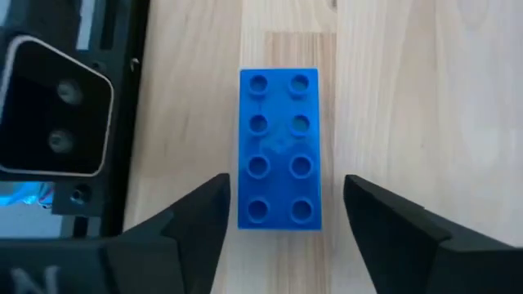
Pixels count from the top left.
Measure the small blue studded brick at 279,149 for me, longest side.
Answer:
It's about 6.0 cm long.
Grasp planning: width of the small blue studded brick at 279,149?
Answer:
3.0 cm, roughly.
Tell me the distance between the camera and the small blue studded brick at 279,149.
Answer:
Roughly 9.9 cm.
